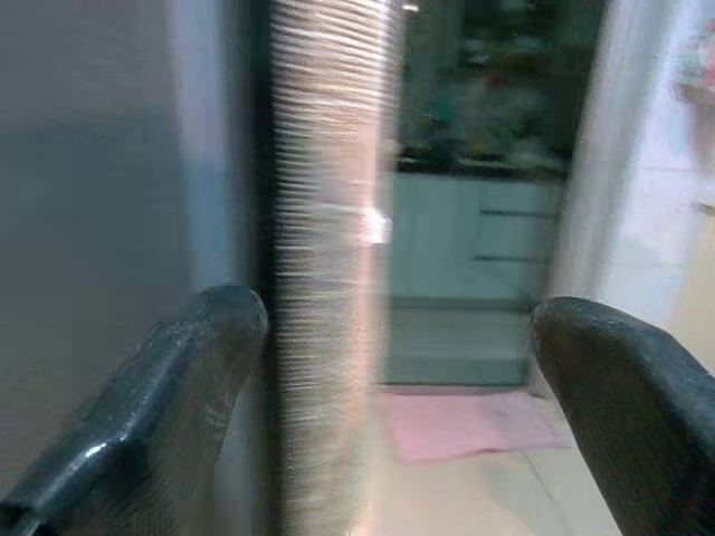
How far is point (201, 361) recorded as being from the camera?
7.1 cm

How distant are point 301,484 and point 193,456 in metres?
0.063

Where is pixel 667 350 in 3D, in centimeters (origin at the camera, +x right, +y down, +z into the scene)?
(4.7, 1.2, 6.9)

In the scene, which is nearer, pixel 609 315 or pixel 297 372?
pixel 609 315

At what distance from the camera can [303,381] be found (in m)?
0.126

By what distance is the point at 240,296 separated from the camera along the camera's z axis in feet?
0.291

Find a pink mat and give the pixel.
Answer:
(469, 426)

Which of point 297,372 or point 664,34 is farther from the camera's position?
point 664,34

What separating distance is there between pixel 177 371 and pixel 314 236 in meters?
0.054

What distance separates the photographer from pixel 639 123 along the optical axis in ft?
3.625

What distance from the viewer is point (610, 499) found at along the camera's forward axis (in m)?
0.072

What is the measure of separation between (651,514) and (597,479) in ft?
0.040

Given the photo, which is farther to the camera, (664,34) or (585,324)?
(664,34)

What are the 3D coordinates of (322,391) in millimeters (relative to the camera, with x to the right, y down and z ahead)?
(-10, 34, 127)

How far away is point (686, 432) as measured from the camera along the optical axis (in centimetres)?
5.8

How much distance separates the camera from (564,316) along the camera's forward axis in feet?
0.302

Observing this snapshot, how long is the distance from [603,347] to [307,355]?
0.072 meters

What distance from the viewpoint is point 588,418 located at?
7.8 centimetres
